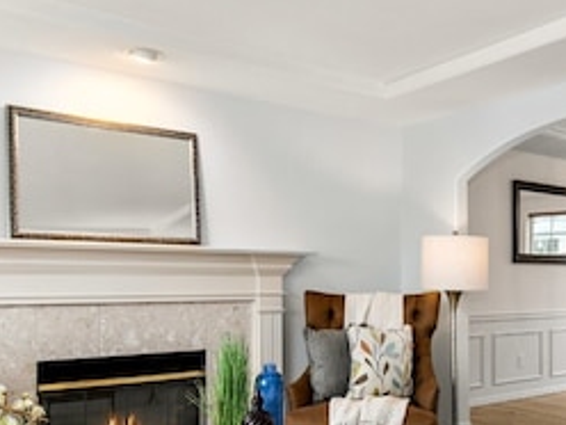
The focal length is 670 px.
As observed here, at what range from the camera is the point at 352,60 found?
380 cm

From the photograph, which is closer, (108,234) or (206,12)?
(206,12)

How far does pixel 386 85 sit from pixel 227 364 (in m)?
2.28

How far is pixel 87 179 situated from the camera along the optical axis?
3871 mm

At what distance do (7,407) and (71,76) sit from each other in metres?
1.73

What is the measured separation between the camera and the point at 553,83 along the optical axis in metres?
3.70

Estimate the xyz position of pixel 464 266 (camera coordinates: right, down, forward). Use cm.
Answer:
(108, 32, 381)

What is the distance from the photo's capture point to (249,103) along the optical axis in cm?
441

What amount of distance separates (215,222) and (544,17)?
2220 millimetres

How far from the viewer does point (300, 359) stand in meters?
4.37

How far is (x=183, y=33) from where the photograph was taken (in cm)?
351

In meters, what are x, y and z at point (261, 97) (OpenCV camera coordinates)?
(-0.10, -0.70, 4.35)

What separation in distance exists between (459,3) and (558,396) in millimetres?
4028

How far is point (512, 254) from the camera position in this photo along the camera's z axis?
553 cm

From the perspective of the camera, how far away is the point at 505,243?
5523 mm

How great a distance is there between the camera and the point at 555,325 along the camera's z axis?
227 inches

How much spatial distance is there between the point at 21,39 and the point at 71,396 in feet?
5.94

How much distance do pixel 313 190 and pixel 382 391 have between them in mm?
1520

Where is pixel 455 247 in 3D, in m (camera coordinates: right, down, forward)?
(1.03, 0.21, 3.83)

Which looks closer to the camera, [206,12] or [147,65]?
[206,12]
